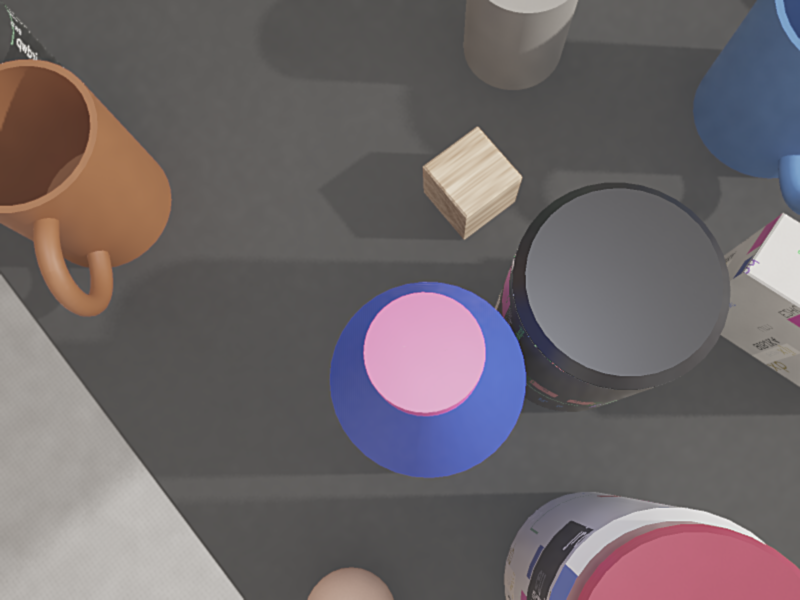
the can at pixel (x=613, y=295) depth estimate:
23.4 cm
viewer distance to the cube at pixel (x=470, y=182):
32.7 cm
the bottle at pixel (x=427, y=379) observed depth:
17.0 cm
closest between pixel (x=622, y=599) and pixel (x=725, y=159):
pixel (x=622, y=599)
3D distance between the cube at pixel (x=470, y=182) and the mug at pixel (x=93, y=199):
16.9 cm
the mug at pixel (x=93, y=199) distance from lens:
30.1 cm
